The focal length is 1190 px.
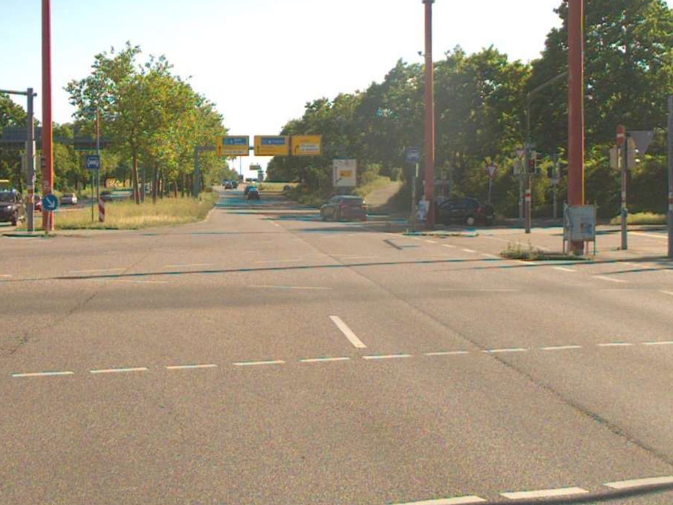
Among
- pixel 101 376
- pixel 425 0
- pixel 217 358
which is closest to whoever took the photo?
pixel 101 376

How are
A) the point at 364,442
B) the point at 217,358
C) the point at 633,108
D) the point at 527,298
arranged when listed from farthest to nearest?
the point at 633,108 → the point at 527,298 → the point at 217,358 → the point at 364,442

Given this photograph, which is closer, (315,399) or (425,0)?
(315,399)

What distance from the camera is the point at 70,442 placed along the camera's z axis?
749cm

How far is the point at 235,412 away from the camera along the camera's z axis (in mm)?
8797

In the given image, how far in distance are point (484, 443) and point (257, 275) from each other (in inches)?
585

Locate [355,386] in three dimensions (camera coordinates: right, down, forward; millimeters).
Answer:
(150, 1060, 9996)

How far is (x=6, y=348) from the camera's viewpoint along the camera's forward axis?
11.9 m

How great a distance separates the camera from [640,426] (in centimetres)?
848

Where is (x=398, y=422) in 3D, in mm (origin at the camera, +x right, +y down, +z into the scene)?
(427, 1131, 8454)

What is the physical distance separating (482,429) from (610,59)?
5866 centimetres

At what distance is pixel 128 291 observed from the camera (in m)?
18.7

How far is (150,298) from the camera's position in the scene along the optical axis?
1757 cm

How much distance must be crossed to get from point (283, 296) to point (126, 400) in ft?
29.7

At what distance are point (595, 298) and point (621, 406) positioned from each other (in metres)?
9.29

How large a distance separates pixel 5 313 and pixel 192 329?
2.87m

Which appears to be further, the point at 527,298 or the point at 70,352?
the point at 527,298

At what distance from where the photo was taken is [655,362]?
11786 millimetres

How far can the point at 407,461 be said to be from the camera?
7286 mm

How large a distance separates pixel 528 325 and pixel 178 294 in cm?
589

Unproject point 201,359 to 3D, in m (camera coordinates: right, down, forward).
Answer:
(-1.30, 0.98, 11.45)

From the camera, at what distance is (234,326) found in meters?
14.2
